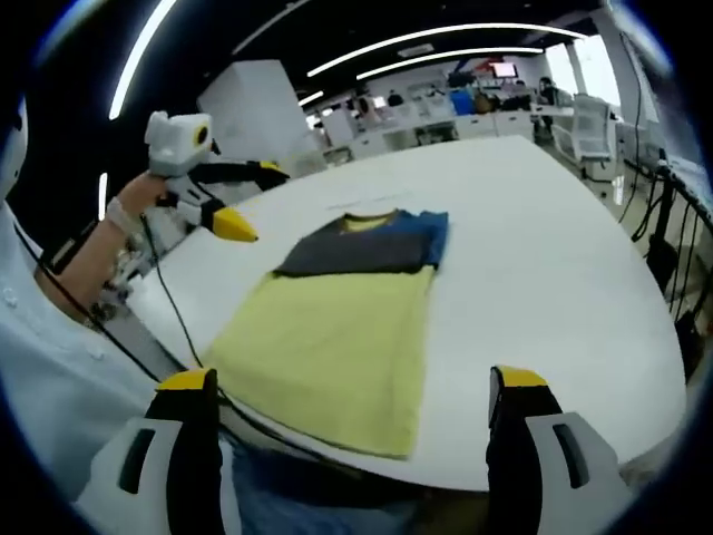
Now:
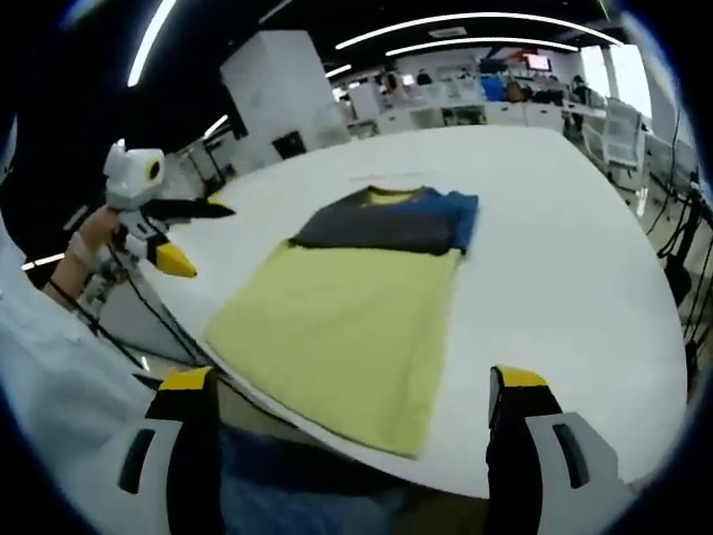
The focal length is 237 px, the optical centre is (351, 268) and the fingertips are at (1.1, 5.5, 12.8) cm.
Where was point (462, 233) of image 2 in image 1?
[435, 250]
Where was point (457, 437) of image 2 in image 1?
[445, 436]
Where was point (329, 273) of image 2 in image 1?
[313, 300]
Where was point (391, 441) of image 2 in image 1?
[381, 446]
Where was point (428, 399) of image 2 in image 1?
[413, 404]
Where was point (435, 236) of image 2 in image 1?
[409, 256]
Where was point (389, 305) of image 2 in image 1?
[370, 324]
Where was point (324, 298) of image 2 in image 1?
[310, 323]
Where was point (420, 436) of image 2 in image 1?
[409, 438]
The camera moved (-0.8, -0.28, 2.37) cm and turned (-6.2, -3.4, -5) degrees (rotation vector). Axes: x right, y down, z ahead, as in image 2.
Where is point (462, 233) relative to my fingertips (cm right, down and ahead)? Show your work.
Match in image 1: (435, 250)
Lens distortion: small
With the camera's turn undone = (435, 250) rotated by (6.2, 3.4, 5) degrees = (455, 232)
Shift in x = 455 - 462 = -7 px, too small to triangulate
Estimated depth ≈ 30.5 cm
Right of the camera ≈ 15.6 cm
Down from the camera ≈ -4.9 cm
Offset = (right, down, depth) - fingertips = (15.6, -4.9, 30.5) - (1.1, 5.5, 12.8) = (14.5, -10.4, 17.7) cm
If I closed now, would that point be between the fingertips? no
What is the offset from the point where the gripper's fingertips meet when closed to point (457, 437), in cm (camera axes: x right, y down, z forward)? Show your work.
Match in image 1: (445, 436)
Lens distortion: too large to triangulate
Estimated depth ≈ 14.0 cm
Right of the camera ≈ 8.5 cm
Down from the camera ≈ 13.6 cm
Offset = (right, down, depth) - fingertips = (8.5, 13.6, 14.0) - (1.1, 5.5, 12.8) = (7.4, 8.1, 1.2) cm
If I closed now, would that point be between the fingertips? no
